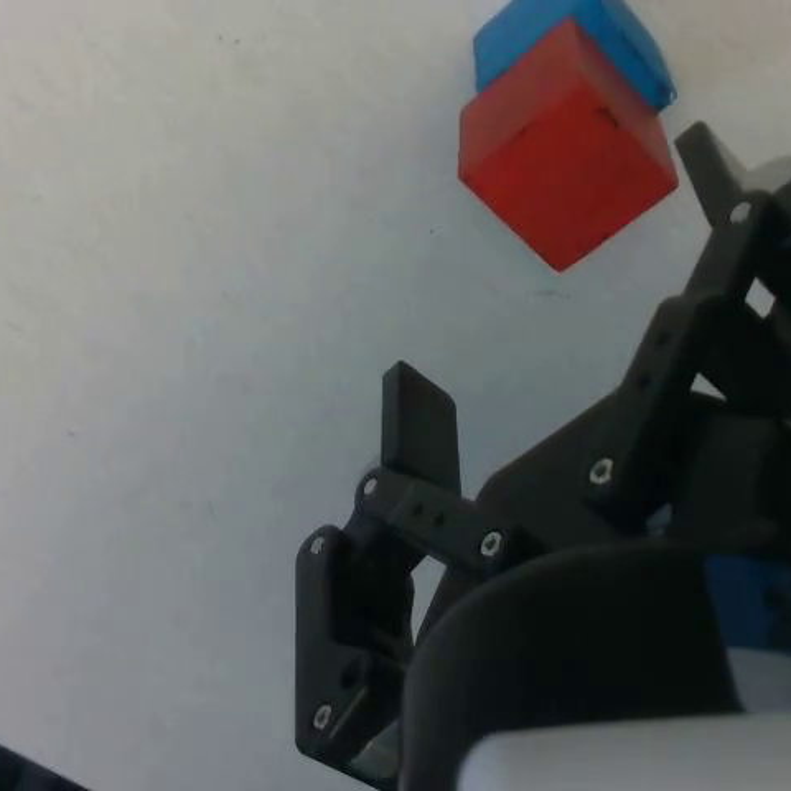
**Question:** 10 centimetres of clearance, enough for the red cube?
**Answer:** Yes

**Question:** So how far away from us is the red cube in this picture (cm)? Don't use digits.
**Answer:** Thirty centimetres

